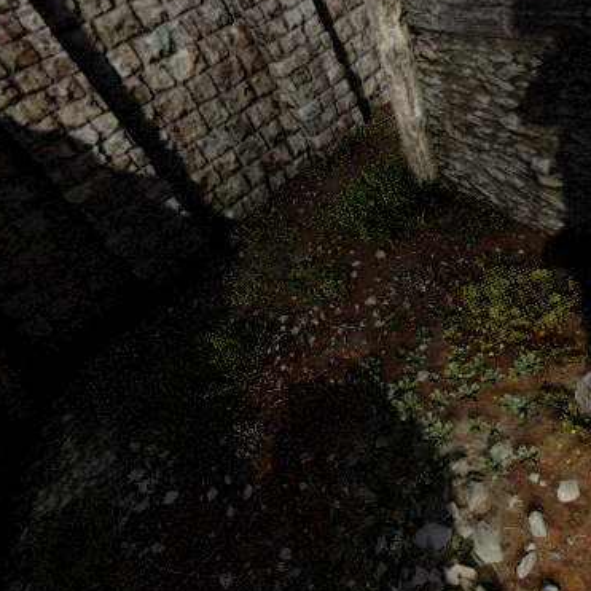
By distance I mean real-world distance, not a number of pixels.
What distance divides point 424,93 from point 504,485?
474 cm

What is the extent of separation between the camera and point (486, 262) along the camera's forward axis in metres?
6.02

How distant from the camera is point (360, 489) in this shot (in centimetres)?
488

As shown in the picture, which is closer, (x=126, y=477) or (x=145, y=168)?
(x=126, y=477)

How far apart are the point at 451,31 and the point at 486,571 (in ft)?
16.5

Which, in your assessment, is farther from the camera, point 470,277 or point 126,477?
point 126,477

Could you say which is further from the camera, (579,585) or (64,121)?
(64,121)

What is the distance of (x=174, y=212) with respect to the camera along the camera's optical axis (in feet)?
29.7

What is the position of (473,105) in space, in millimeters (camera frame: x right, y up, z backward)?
(2109, 2243, -5573)

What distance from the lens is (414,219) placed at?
7.11 m

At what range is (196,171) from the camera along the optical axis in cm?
943

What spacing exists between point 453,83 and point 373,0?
1.39 m

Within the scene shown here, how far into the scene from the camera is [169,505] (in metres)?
5.90

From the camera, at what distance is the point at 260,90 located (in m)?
9.54

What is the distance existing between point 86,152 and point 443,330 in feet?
19.5

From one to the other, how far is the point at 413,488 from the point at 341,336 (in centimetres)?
226

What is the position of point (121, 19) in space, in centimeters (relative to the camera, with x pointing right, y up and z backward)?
(-269, 434, -793)

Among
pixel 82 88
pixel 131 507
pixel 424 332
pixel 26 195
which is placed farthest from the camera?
pixel 26 195

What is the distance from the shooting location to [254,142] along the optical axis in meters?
9.84

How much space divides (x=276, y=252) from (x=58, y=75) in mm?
4030

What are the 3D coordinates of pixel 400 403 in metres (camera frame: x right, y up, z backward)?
(1.10, -1.08, -5.28)

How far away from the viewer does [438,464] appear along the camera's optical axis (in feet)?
15.2

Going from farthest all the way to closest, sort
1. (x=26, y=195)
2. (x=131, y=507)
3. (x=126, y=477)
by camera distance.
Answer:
(x=26, y=195) > (x=126, y=477) > (x=131, y=507)
